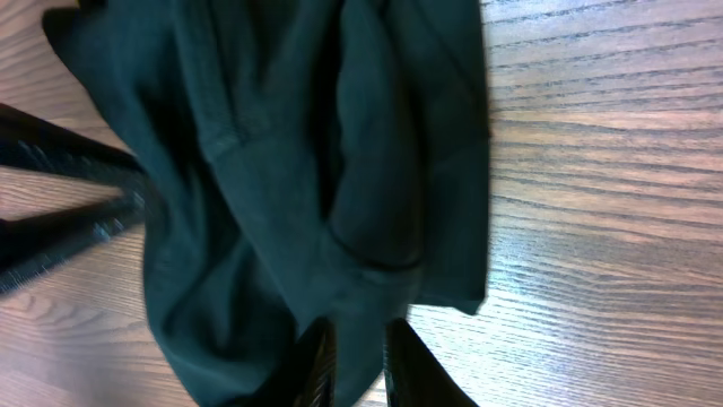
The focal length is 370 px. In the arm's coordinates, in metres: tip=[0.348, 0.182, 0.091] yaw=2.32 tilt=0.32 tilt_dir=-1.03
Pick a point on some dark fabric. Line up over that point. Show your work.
Dark fabric: at (292, 107)
Spot straight below the gripper: (418, 211)
Error right in the image ~ -0.065 m
Error up in the image ~ 0.045 m
Image right, in the arm's axes = (cos(yaw), sin(yaw)) = (cos(2.32), sin(2.32)) = (-0.681, 0.732)
Image up, in the arm's axes = (-sin(yaw), cos(yaw)) = (-0.732, -0.681)
Move = error right * image right + error up * image up = -0.065 * (-0.681, 0.732) + 0.045 * (-0.732, -0.681) = (0.011, -0.078) m
Target = tip + move = (0.348, 0.182) + (0.011, -0.078) = (0.359, 0.104) m
Distance to move = sqrt(0.011**2 + (-0.078)**2) = 0.079 m
Lined up before moving (within 0.02 m)? 0.079 >= 0.02, so no
